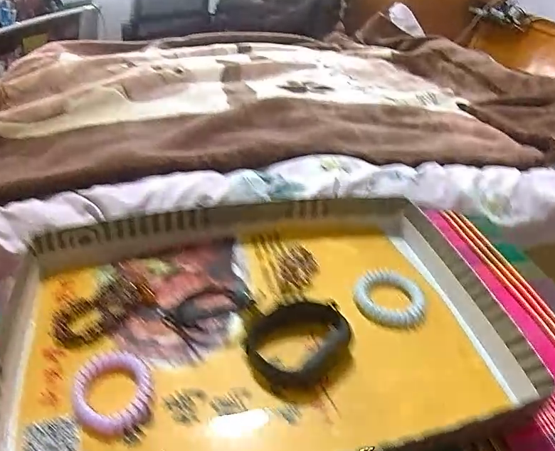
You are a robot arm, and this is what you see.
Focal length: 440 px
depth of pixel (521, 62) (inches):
65.8
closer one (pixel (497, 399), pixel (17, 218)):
pixel (497, 399)
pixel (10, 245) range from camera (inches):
19.4
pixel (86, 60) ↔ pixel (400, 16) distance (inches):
55.2
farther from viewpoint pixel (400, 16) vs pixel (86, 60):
pixel (400, 16)
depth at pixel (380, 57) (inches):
64.1
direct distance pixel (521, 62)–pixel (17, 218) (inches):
76.7
